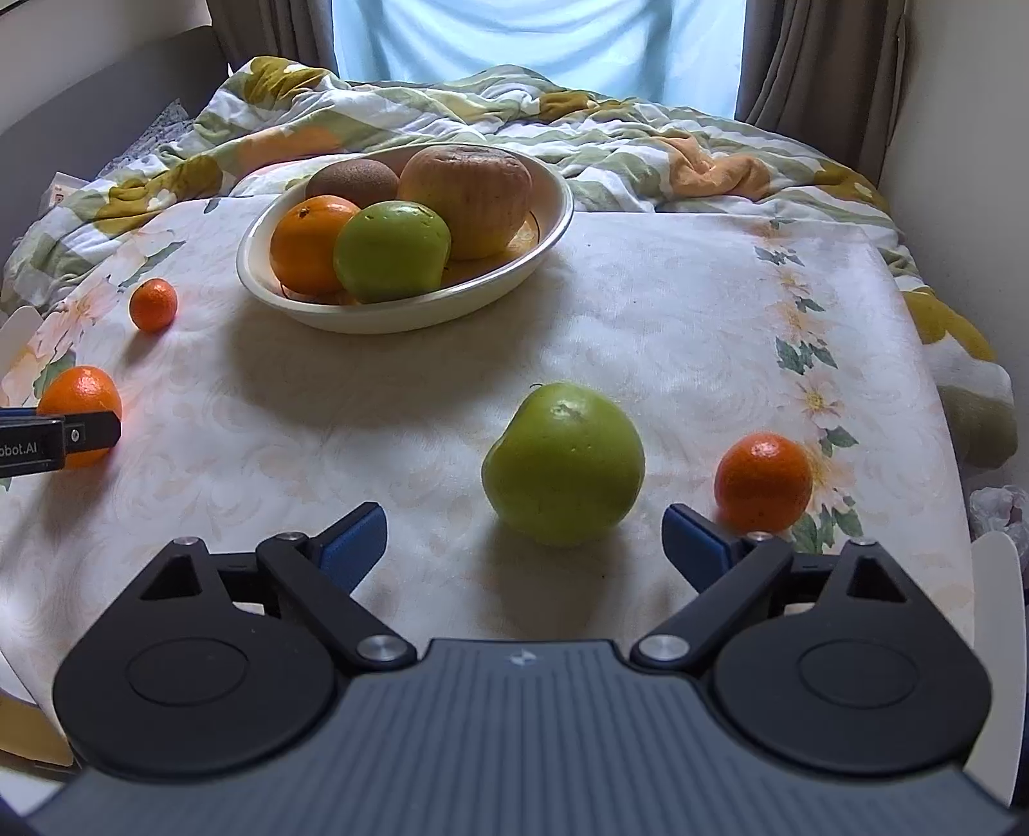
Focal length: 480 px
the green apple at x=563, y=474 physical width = 4.5 cm
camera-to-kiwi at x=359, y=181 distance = 27.0 cm
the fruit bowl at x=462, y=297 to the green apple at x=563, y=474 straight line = 10.5 cm
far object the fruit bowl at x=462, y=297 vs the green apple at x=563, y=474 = the fruit bowl
